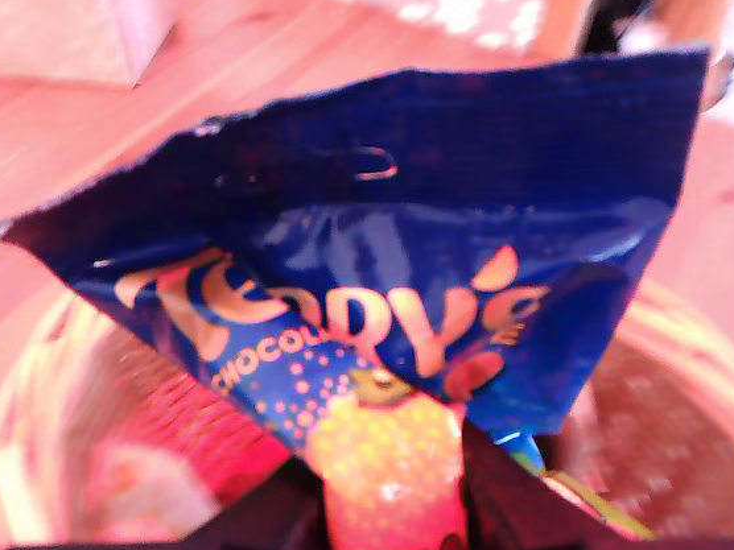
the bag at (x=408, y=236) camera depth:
92 mm.
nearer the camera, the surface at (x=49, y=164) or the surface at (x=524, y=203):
The surface at (x=524, y=203).
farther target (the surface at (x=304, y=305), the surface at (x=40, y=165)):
The surface at (x=40, y=165).
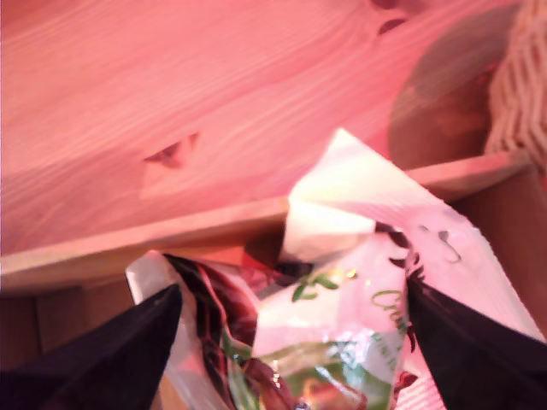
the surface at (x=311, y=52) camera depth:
204 mm.
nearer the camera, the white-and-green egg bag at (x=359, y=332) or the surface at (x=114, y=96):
The white-and-green egg bag at (x=359, y=332).
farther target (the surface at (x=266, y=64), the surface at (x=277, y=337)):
The surface at (x=266, y=64).
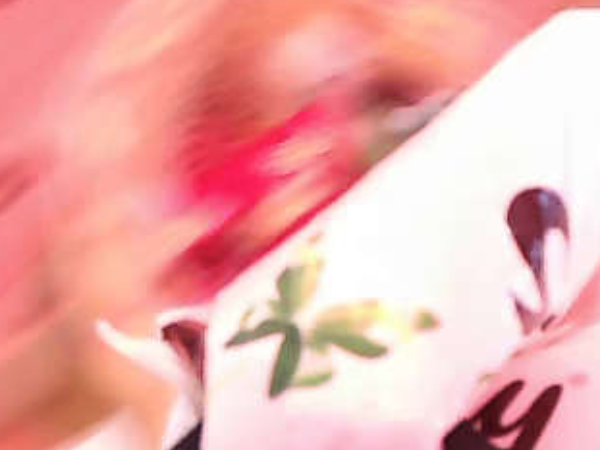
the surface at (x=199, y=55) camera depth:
358 mm.
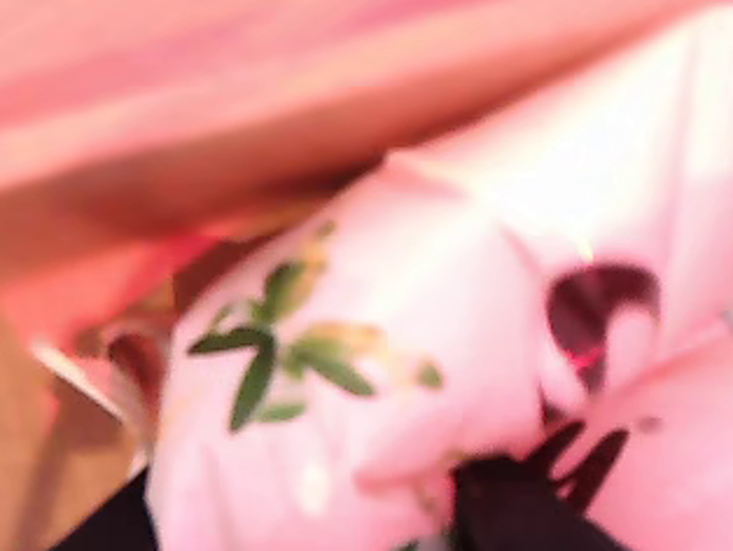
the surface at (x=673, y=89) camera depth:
103 mm.
